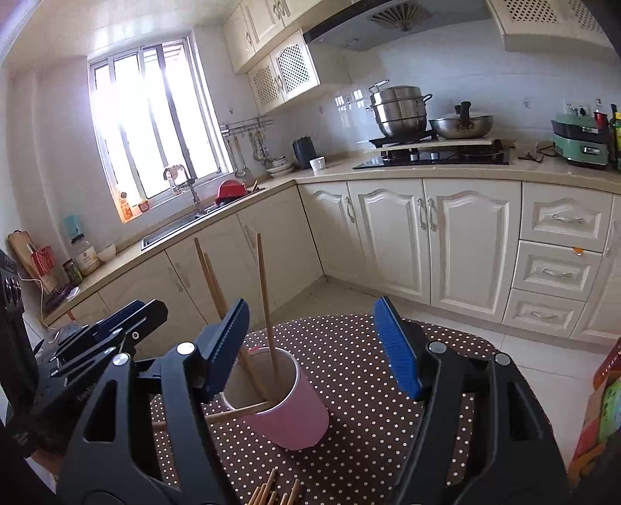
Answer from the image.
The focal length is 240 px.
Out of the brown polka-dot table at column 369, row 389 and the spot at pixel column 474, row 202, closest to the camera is the brown polka-dot table at column 369, row 389.
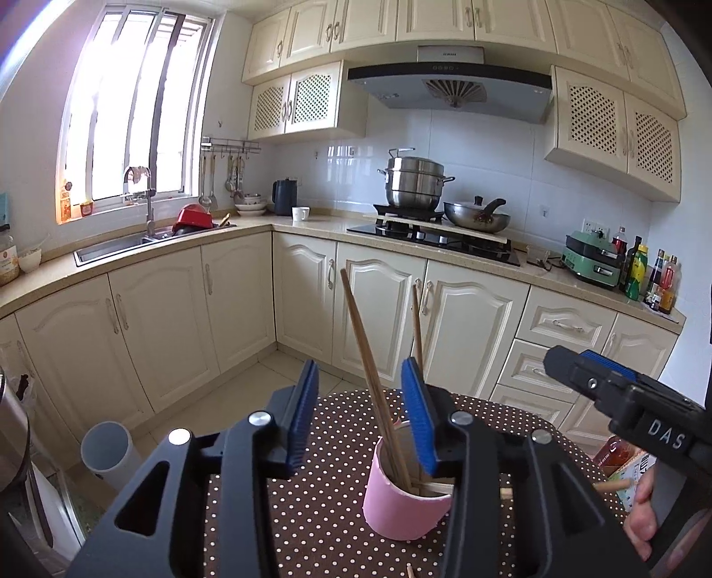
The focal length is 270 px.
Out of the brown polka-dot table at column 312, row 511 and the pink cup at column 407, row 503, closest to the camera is the pink cup.
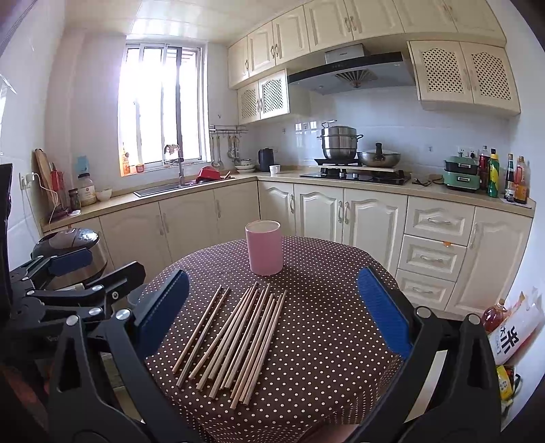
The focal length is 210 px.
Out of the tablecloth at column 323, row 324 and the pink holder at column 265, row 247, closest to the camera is the tablecloth.
